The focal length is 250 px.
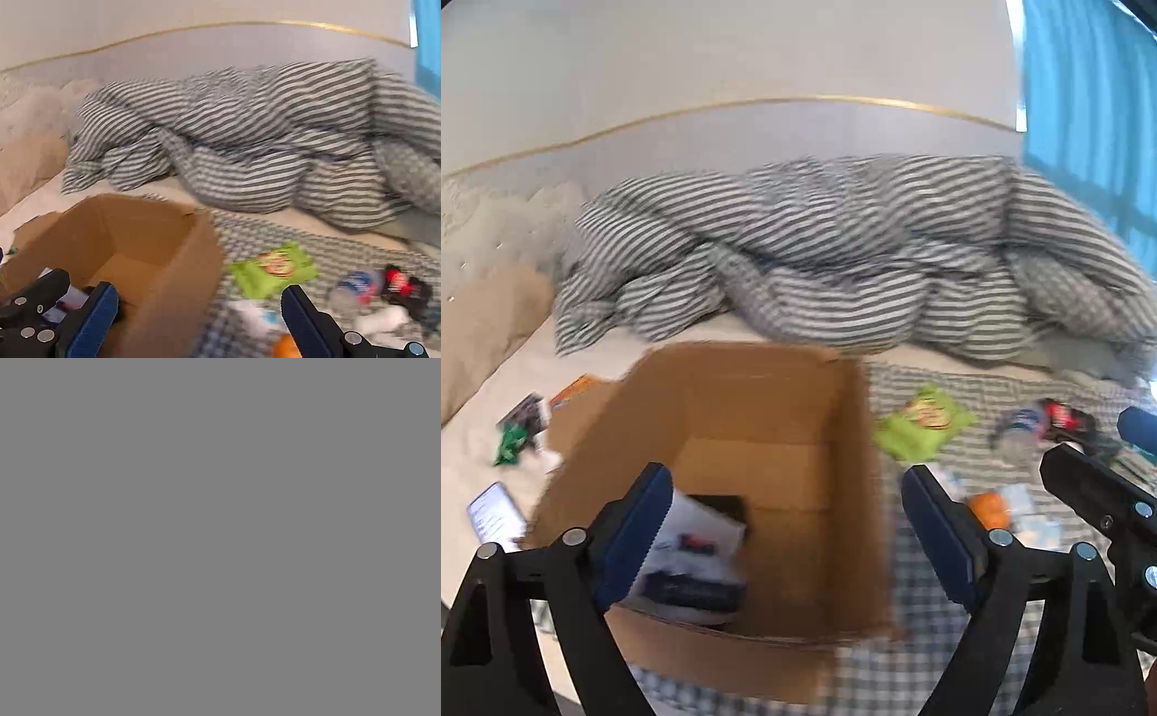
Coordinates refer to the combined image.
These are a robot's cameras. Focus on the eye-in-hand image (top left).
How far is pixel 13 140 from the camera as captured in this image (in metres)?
0.963

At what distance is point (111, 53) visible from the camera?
1460 millimetres

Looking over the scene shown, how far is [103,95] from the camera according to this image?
764mm

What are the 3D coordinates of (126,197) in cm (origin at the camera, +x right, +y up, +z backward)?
(-15.9, -2.8, -40.1)

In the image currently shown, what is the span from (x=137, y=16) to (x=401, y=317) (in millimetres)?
1825

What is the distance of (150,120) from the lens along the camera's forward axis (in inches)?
27.97

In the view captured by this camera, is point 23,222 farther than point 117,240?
Yes

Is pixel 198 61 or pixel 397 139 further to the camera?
pixel 198 61

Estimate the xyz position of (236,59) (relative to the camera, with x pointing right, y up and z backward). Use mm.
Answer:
(101, 665, -1266)

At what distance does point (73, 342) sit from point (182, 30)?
1549 millimetres

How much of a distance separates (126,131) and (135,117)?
50 millimetres

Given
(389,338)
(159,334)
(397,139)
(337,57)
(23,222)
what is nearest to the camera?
(159,334)

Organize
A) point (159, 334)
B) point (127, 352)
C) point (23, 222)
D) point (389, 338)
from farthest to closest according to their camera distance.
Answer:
1. point (23, 222)
2. point (389, 338)
3. point (159, 334)
4. point (127, 352)

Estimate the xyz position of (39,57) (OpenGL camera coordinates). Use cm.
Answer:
(-109.1, 83.4, -112.3)

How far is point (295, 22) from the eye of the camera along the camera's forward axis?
107.3cm

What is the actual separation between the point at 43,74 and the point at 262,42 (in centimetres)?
130.6

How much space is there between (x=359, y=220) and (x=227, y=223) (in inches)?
11.95

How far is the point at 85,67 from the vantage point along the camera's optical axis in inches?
58.10

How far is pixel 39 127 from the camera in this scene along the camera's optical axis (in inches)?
44.09

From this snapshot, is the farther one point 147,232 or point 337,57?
point 337,57

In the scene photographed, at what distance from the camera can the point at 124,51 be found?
1.435m

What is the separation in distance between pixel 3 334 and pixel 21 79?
158.6 cm

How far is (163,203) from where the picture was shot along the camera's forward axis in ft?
1.249
